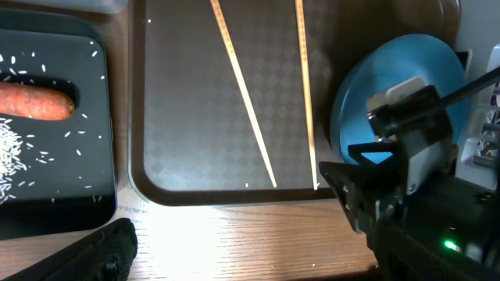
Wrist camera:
(1) On the wrist camera, does the arm need to shift up or down to be pointed dead at the round blue plate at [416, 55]?
(A) up (B) down
Solution: A
(2) Along the approach axis only, how far from the fingertips to the round blue plate?
(A) 10.3 inches (B) 2.5 inches (C) 5.1 inches
Solution: A
(3) What's the approach-axis offset to the brown tray at [195, 158] from the fingertips?
(A) 7.0 inches (B) 9.8 inches
Solution: A
